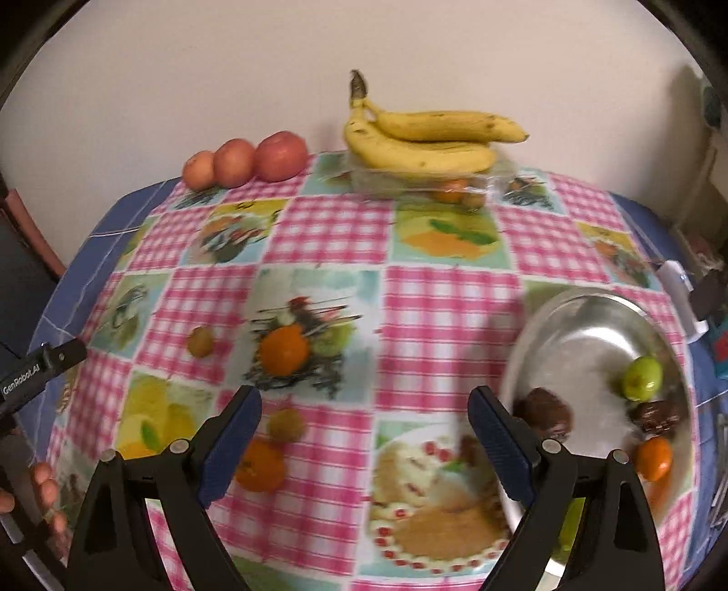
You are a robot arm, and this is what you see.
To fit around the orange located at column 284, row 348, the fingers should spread 4 cm.
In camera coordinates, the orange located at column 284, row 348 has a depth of 18 cm.
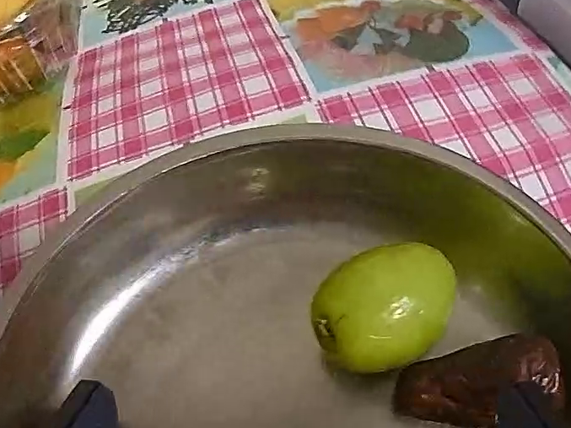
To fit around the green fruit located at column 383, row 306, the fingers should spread 5 cm.
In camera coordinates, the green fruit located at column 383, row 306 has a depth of 15 cm.
